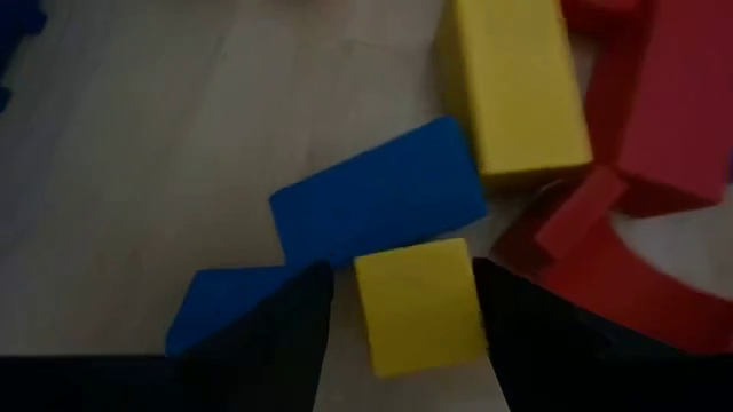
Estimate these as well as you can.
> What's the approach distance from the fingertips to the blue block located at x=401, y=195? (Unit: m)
Approximately 0.007 m.
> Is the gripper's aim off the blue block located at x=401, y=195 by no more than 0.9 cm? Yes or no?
No.
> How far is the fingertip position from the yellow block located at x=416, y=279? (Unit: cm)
Approximately 1.6 cm.
